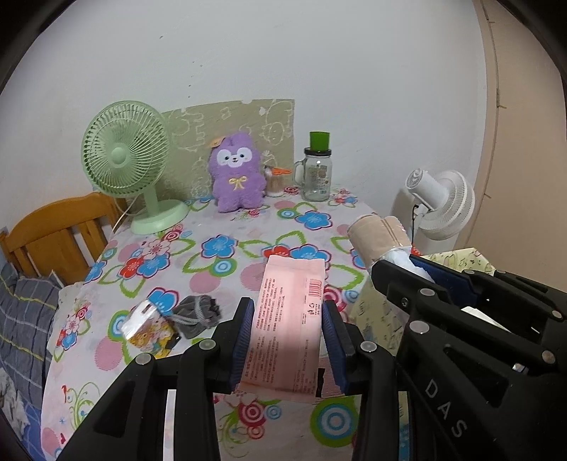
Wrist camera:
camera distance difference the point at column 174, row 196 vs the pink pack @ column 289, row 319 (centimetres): 48.9
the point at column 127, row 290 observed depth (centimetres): 30.3
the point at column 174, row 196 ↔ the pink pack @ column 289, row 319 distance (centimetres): 63.3
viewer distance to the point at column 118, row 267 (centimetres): 35.4
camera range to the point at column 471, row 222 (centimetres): 89.7
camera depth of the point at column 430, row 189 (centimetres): 61.1
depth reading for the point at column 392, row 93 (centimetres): 55.6
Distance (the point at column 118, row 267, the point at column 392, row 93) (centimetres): 94.7
